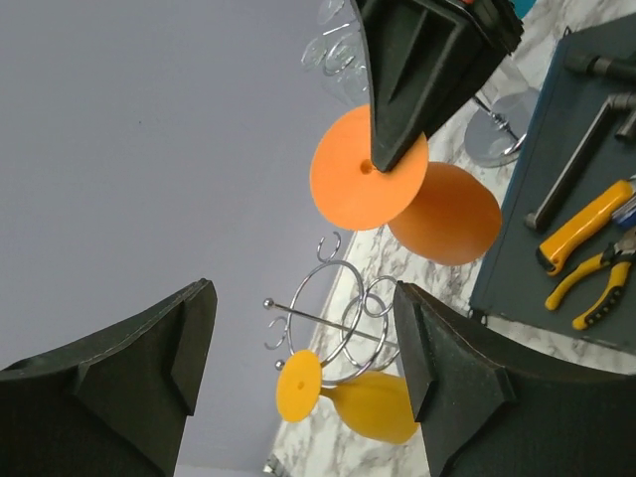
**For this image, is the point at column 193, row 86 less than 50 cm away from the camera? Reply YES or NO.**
NO

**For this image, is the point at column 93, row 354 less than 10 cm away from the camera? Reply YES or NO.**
YES

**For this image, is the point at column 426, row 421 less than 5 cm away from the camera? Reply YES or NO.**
NO

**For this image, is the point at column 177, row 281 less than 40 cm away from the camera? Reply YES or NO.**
NO

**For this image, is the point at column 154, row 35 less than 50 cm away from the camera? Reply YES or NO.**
NO

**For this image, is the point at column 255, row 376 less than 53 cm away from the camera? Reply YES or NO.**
NO

